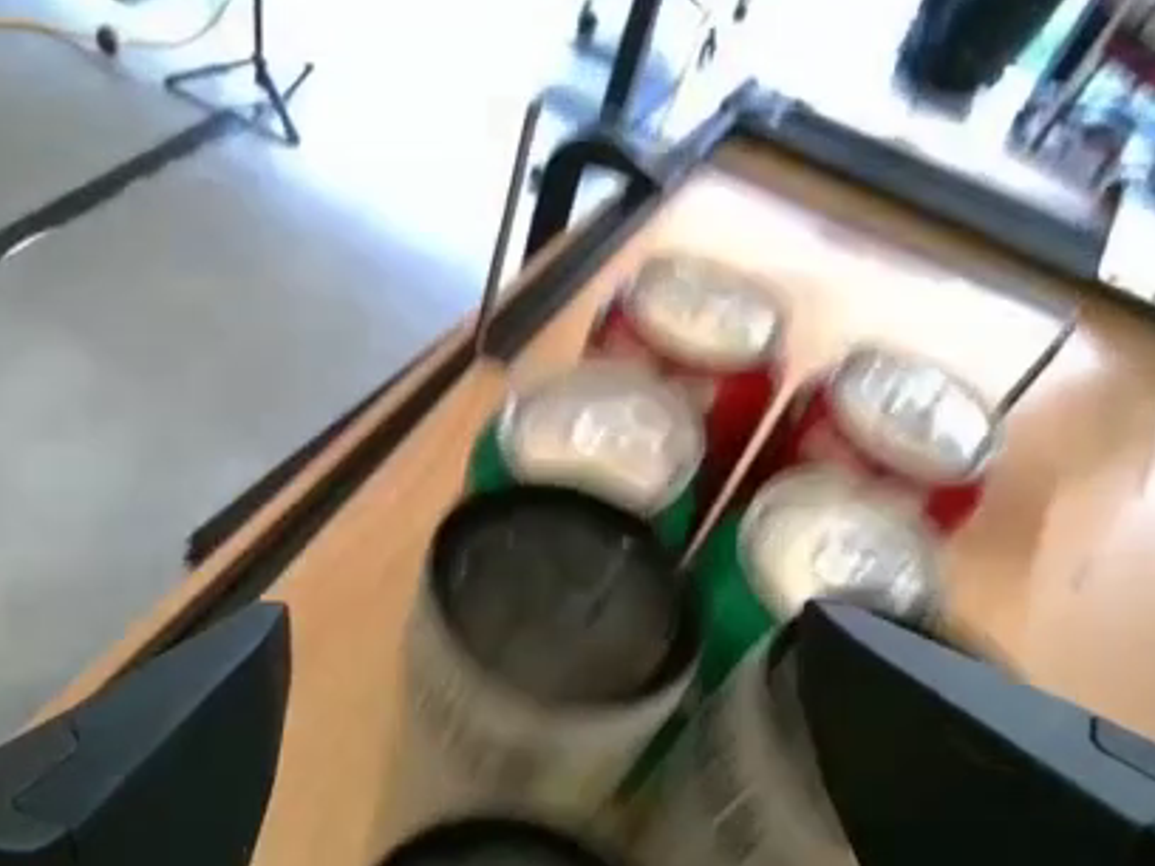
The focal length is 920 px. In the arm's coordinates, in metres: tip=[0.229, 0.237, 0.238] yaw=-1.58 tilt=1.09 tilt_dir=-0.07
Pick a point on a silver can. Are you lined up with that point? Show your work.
Silver can: pixel (561, 618)
Spot straight below the gripper: (465, 835)
Gap right in the image ≈ 0.016 m
Gap up in the image ≈ 0.035 m
Image right, in the arm's axes = (cos(yaw), sin(yaw)) = (cos(-1.58), sin(-1.58)) = (-0.009, -1.000)
Image up, in the arm's axes = (-sin(yaw), cos(yaw)) = (1.000, -0.009)
Move = gap right × image right + gap up × image up = 0.016 × (-0.009, -1.000) + 0.035 × (1.000, -0.009) = (0.035, -0.016) m
Goal = tip + move = (0.229, 0.237) + (0.035, -0.016) = (0.264, 0.221) m
Length of the move = √(0.035² + (-0.016)²) = 0.038 m
Lined up (within 0.02 m)? 0.038 ≥ 0.02, so no
